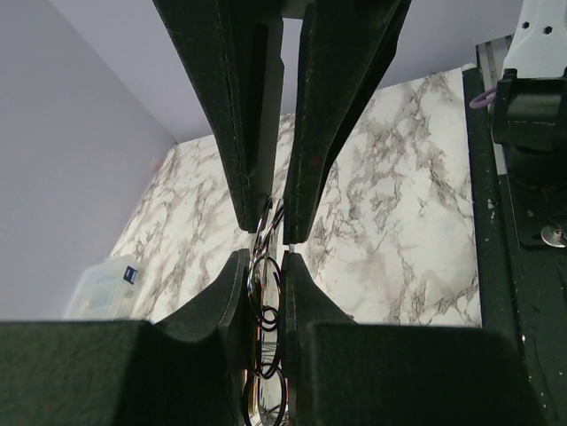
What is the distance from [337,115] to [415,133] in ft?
1.68

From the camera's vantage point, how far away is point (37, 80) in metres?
0.66

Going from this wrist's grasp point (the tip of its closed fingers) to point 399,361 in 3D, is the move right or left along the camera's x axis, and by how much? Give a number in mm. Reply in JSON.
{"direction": "right", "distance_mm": 17}

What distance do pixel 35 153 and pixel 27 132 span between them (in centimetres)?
3.9

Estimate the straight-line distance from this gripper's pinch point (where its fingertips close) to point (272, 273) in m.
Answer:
0.02

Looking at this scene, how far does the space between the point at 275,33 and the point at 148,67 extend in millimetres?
787

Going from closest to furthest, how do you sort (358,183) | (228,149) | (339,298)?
(228,149) → (339,298) → (358,183)

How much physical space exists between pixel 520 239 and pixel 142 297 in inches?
22.82

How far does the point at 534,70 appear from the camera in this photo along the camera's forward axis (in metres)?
0.30

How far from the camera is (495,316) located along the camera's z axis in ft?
1.15

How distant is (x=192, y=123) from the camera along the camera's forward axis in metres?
0.90

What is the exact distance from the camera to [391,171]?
52.3 centimetres

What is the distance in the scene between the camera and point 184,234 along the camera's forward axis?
67.2 centimetres

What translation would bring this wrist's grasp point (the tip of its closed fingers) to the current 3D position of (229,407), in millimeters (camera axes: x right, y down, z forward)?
(-6, 22, -74)

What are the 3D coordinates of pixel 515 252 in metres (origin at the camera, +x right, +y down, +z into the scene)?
(0.249, 0.038, 0.375)

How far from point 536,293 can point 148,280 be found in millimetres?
587

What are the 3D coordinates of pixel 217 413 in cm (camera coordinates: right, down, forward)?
(-1.4, 3.9, 6.9)

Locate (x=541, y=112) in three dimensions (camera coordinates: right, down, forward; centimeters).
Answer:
(22.8, -9.4, 30.7)

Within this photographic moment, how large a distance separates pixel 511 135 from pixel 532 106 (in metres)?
0.03

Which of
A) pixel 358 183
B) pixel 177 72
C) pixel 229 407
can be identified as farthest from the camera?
pixel 177 72

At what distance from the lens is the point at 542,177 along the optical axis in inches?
14.87

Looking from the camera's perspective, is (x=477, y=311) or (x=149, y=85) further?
(x=149, y=85)

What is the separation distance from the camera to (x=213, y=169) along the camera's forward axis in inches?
30.12

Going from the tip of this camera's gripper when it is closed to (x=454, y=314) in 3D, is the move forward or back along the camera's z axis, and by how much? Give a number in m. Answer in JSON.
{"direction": "forward", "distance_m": 0.215}

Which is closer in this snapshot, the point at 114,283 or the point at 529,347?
the point at 529,347

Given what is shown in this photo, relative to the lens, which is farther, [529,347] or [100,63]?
[100,63]

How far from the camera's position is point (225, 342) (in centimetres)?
6.8
